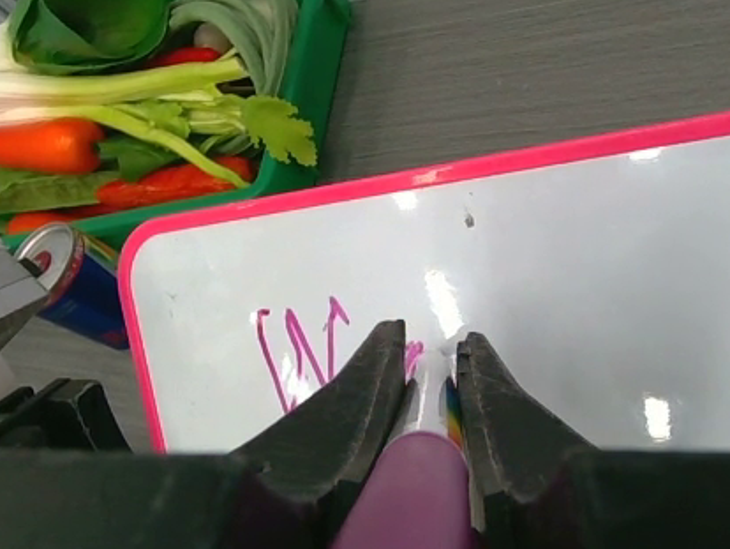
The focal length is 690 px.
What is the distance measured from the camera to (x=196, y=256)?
0.825ft

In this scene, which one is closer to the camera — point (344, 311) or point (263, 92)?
point (344, 311)

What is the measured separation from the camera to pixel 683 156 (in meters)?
0.162

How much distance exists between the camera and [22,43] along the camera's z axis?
0.513 meters

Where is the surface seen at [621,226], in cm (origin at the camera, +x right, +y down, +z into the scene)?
(6.6, -1.2, 17.3)

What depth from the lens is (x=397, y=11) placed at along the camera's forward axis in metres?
0.546

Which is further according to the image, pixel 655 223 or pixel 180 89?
pixel 180 89

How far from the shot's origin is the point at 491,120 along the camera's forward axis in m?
0.453

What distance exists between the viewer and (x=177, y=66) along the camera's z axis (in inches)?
19.69

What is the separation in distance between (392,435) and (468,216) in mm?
106

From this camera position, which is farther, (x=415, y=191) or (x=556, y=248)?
(x=415, y=191)

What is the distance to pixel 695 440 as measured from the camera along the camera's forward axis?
17.1cm

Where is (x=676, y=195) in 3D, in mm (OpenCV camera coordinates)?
(78, -20, 165)

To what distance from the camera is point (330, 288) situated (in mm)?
222

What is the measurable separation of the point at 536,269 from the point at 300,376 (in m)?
0.090

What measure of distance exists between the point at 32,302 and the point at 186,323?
54 mm

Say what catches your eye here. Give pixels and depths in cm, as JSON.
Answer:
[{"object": "magenta marker", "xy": [401, 548], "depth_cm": 6.1}]

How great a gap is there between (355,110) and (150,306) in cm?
30.0
